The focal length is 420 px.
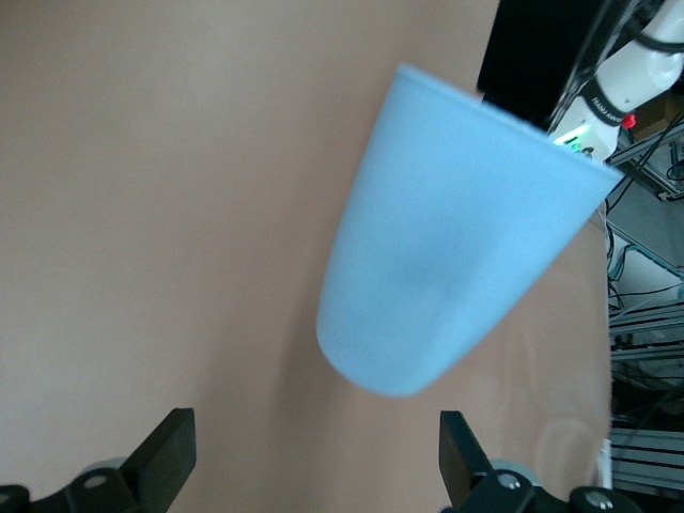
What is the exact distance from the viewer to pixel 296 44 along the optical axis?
0.66 m

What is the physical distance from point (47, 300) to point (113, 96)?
10.03 inches

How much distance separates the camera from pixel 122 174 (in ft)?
1.56

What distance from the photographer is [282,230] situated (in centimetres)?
54.8

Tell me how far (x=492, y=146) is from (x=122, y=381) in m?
0.41

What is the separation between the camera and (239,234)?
0.52 m

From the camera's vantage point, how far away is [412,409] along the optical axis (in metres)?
0.56

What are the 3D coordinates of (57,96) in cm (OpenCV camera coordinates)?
(-32.7, -18.7, 46.6)

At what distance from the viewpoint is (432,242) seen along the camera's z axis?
204 millimetres

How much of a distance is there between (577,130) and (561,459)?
65.5 cm

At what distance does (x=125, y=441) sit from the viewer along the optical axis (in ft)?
1.32

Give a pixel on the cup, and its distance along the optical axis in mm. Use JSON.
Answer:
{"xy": [454, 236], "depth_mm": 199}

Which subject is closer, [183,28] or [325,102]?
[183,28]

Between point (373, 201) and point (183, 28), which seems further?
point (183, 28)

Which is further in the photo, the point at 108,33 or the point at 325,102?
the point at 325,102

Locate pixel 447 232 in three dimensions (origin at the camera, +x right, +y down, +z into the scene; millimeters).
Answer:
(49, -14, 199)

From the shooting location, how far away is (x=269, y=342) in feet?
1.63

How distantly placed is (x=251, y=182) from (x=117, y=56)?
0.737ft
